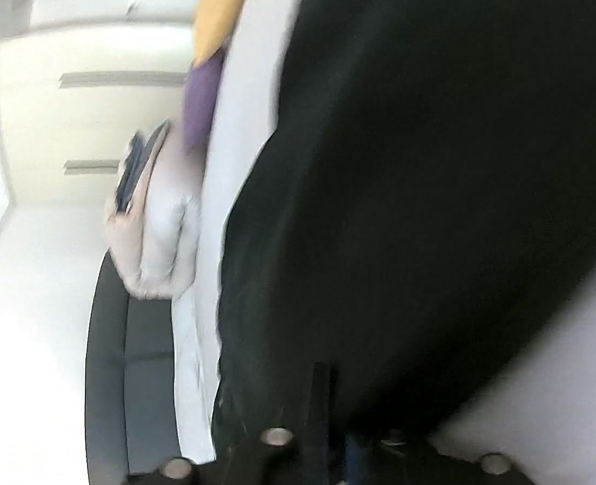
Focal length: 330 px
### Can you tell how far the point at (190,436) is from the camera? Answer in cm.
It's 121.9 centimetres away.

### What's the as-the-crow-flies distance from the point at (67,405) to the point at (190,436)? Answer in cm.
I'd say 83.8 centimetres.

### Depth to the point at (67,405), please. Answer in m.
I'd estimate 1.366 metres.

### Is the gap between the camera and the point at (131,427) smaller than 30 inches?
no

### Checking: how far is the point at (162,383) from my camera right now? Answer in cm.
About 151.1 centimetres from the camera.

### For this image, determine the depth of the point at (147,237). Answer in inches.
Its depth is about 44.1 inches.

